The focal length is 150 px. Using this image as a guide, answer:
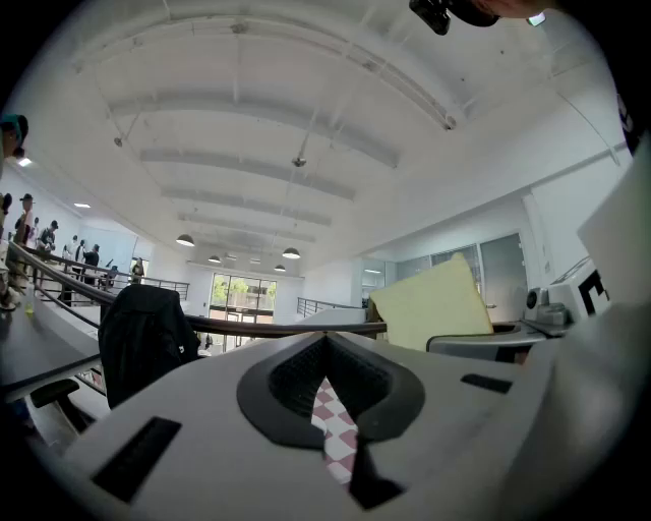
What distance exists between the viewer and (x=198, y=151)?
2.249 meters

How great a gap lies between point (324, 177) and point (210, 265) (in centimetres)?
572.3

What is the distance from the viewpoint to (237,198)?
149.15 inches

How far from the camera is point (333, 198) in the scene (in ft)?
12.308

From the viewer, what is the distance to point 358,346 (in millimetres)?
82

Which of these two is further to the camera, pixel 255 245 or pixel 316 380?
pixel 255 245

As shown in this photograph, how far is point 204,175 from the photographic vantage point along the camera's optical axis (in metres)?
2.857

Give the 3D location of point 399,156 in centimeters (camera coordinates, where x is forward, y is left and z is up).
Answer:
(229.1, -134.6, 184.0)

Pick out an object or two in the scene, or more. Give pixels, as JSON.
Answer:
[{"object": "bread", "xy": [432, 306]}]

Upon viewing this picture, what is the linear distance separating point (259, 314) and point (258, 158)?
18.305 ft

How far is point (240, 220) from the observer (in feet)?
15.020

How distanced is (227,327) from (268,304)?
5.838 metres

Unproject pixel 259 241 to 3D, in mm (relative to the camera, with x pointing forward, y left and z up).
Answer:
(5671, 2491, 658)

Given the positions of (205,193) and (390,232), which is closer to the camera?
(390,232)

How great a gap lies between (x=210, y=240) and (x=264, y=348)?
705.9cm

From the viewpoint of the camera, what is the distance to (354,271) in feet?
12.524

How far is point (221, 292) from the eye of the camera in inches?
220.44

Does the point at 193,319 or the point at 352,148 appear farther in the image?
the point at 352,148
